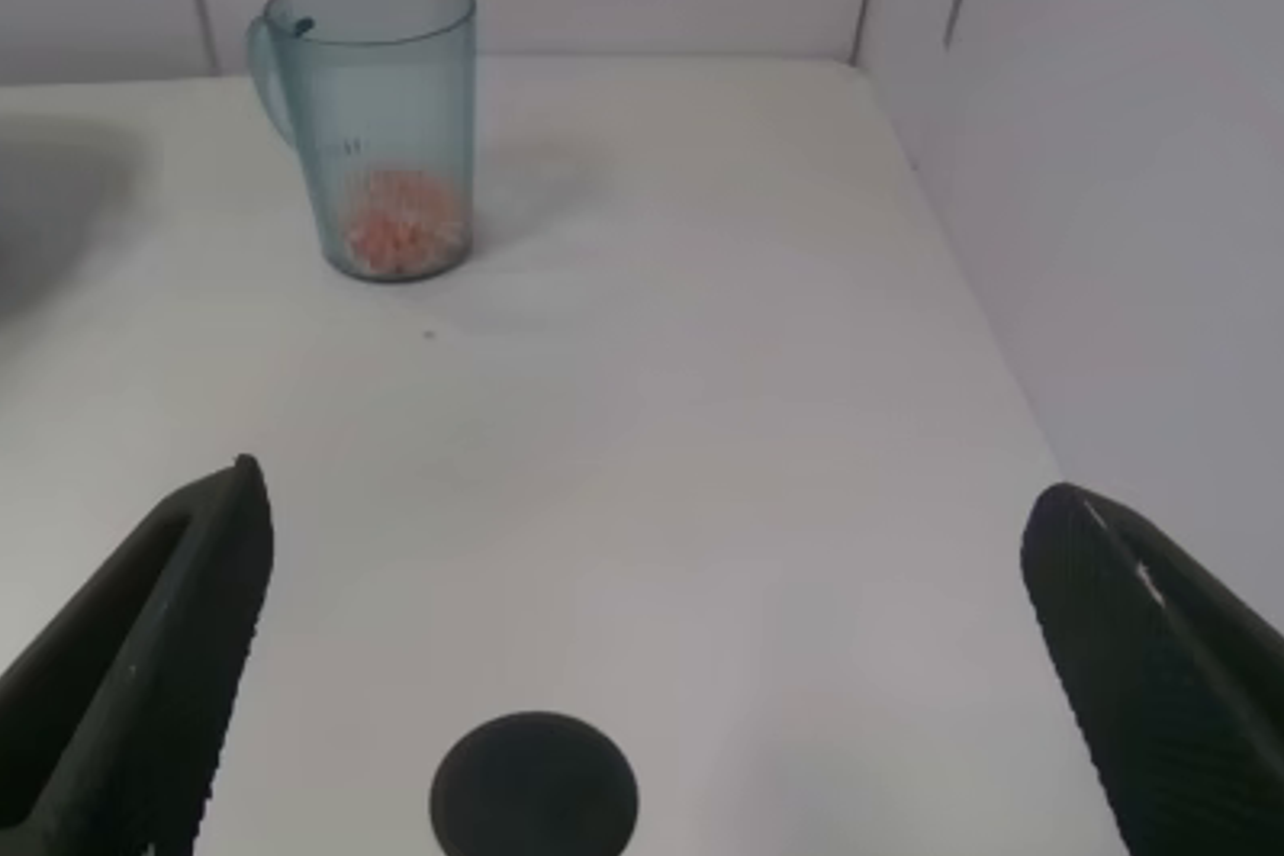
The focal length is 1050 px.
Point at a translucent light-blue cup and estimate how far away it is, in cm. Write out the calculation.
Pixel: (378, 188)
Endpoints: (278, 127), (471, 127)
Apparent size = 471 - 278 = 193 px
Physical size ≈ 8.2 cm
Distance from the camera = focal length * physical size / apparent size = 1050 * 8.2 / 193 = 44.6 cm
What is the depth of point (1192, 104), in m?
0.318
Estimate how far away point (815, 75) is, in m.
0.637
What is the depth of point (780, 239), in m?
0.503
